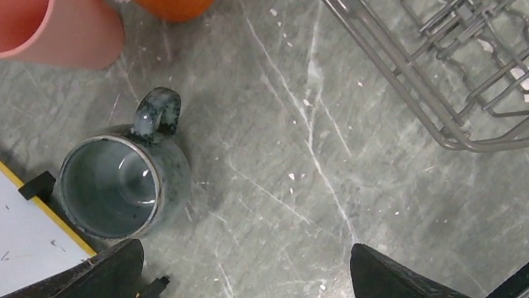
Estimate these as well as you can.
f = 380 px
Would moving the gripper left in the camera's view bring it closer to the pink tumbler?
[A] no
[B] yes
B
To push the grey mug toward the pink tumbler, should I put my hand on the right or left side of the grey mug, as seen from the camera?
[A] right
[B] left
A
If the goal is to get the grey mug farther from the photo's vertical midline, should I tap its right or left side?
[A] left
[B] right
B
